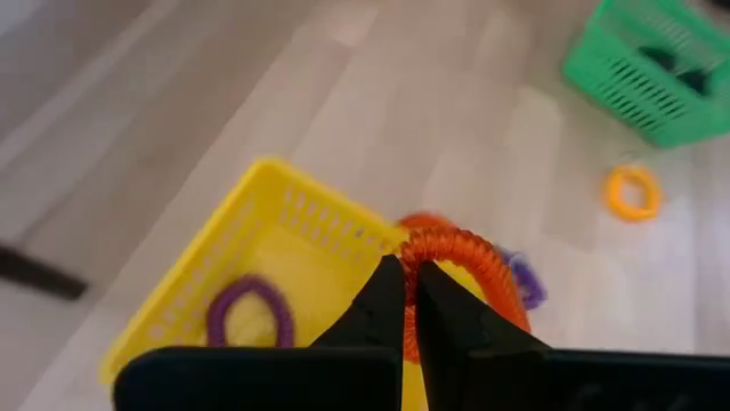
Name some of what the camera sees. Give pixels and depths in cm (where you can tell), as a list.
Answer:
- purple ring (246,314)
- orange ring (463,257)
- yellow tray (205,290): 21.4 cm

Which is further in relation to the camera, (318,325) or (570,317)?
(570,317)

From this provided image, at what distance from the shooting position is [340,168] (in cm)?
29.3

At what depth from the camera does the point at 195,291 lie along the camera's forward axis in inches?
7.96

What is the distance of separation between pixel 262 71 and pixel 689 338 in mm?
431

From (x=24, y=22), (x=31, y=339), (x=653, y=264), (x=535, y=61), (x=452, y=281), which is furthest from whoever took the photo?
(x=535, y=61)

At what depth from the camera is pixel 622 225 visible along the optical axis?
13.81 inches

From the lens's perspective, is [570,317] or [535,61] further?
[535,61]

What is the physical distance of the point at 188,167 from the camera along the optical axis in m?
0.26

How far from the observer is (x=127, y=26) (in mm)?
296

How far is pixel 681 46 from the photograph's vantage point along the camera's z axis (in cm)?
41.3

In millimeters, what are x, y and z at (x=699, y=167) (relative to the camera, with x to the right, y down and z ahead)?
(386, -51, 426)

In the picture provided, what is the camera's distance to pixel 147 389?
3.7 centimetres

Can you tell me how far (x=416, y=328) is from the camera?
0.296ft

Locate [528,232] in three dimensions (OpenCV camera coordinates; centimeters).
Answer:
(13.8, 1.8, 31.6)

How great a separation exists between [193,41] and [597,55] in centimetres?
38.6

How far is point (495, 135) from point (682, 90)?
0.18 m

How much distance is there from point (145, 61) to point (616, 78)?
0.44m
